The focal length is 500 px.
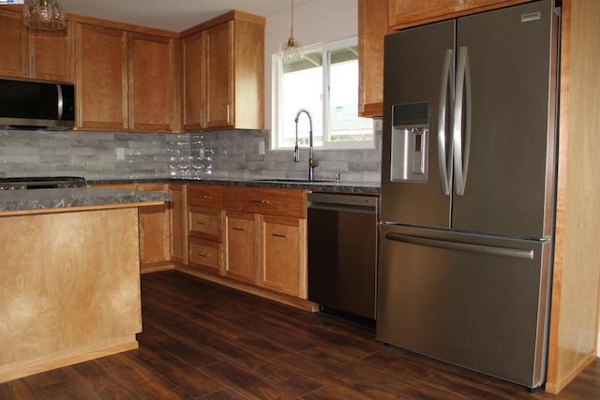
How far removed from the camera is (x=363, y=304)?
311 centimetres

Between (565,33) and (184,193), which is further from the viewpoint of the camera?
(184,193)

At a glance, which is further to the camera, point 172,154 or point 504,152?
point 172,154

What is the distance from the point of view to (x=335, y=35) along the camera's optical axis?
13.0 feet

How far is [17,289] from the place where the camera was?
2.41 metres

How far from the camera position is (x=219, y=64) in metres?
4.66

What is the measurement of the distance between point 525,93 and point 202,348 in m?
2.13

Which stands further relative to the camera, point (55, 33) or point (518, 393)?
point (55, 33)

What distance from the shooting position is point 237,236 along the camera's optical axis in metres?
4.05

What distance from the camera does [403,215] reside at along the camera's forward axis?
2.72 meters

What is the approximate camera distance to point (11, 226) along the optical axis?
2.39 m

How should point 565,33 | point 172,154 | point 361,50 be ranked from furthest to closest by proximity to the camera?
point 172,154, point 361,50, point 565,33

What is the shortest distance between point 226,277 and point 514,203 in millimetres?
2613

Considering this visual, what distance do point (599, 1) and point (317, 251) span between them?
210 centimetres

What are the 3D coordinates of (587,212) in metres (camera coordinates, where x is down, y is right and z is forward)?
(0.06, 1.42, 2.50)

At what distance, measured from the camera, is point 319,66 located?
4227 millimetres

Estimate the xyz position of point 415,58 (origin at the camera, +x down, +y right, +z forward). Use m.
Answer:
(-0.74, 0.60, 2.62)

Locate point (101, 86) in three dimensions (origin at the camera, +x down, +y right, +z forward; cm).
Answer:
(-107, -187, 475)

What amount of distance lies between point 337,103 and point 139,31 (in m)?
2.25

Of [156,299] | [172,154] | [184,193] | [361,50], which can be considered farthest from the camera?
[172,154]

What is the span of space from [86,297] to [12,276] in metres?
0.37

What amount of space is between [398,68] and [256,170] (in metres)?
2.42

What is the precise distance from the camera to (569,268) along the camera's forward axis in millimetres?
2352
